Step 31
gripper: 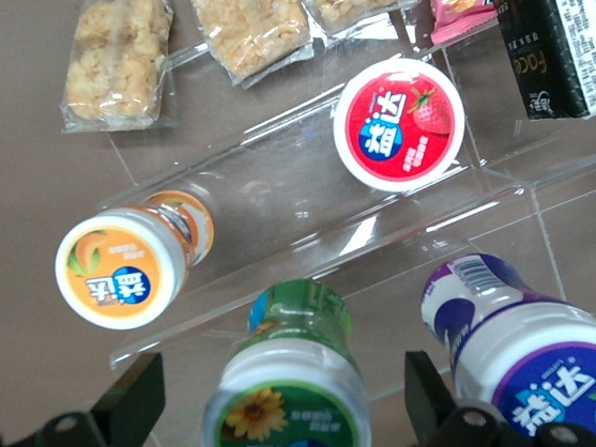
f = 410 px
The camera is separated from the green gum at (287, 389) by 12.6 cm.
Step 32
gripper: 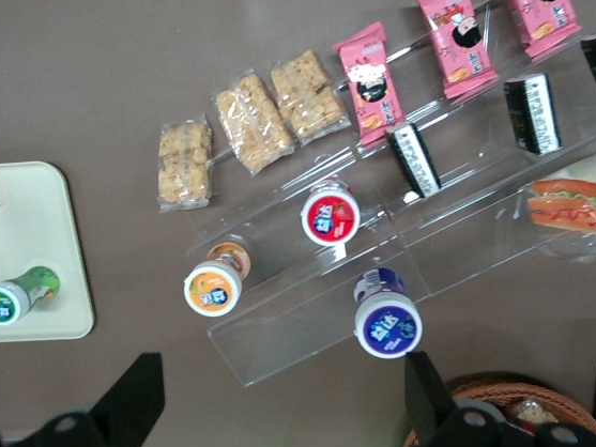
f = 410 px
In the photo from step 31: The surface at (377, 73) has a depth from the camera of 16.5 cm.
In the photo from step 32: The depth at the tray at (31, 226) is 60.3 cm.
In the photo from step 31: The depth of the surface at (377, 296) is 35.6 cm.
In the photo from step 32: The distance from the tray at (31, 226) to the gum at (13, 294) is 10.9 cm.
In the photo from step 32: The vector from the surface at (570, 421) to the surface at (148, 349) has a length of 62.0 cm.
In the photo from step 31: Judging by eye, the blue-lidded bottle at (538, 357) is 11.9 cm from the camera.
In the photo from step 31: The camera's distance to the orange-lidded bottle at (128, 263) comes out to 18.7 cm.
